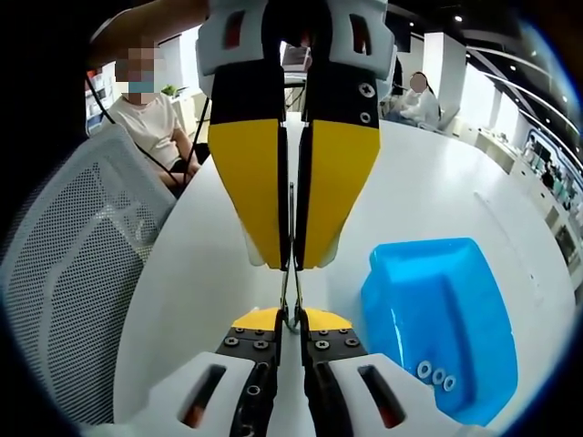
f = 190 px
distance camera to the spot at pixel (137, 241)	18.5 centimeters.
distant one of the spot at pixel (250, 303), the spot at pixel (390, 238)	The spot at pixel (390, 238).
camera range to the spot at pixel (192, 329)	12.6 centimeters.
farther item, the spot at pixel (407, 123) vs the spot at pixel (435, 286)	The spot at pixel (407, 123).
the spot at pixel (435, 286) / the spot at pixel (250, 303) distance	17.6 centimeters.
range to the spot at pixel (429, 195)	25.8 centimeters.
